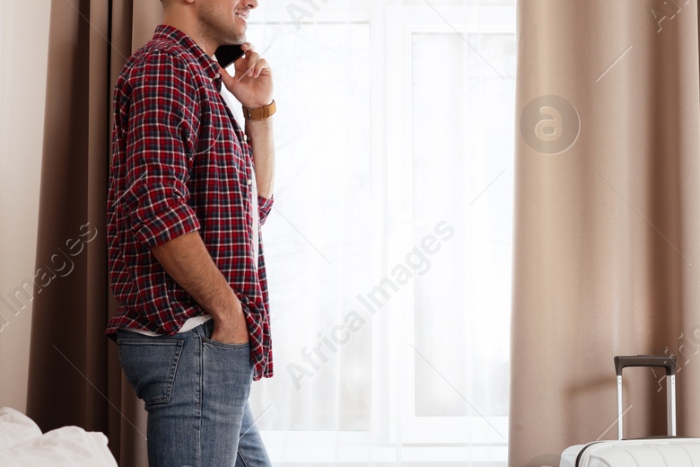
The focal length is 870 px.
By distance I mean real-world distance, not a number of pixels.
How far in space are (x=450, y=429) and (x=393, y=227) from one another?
579 millimetres

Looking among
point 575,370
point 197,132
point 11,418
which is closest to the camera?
point 11,418

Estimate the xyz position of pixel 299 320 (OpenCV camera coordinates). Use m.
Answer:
(-0.14, 0.24, 2.38)

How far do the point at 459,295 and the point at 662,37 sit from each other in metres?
0.92

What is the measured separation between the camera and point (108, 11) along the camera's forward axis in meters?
2.41

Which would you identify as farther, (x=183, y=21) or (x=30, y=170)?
(x=30, y=170)

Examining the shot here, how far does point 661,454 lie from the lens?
198 cm

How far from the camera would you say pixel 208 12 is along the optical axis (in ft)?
6.49

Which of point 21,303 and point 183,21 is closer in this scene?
point 183,21

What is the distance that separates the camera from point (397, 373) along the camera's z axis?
238 centimetres

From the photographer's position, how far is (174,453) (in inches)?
65.3

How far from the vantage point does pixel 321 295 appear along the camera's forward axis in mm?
2387

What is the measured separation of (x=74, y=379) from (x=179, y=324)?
0.75 m

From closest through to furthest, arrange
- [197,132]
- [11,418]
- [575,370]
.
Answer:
[11,418]
[197,132]
[575,370]

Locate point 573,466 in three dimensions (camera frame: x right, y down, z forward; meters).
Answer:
(0.54, 0.56, 2.06)

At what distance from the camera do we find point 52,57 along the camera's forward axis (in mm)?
2386

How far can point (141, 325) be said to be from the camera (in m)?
1.75

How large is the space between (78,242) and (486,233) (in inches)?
43.6

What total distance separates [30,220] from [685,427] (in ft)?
6.13

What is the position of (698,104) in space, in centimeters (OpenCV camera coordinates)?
(94, -35, 238)

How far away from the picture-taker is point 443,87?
8.12ft

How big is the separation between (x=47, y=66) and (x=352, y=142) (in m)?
0.86

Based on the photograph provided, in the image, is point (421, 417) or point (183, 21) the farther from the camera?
point (421, 417)
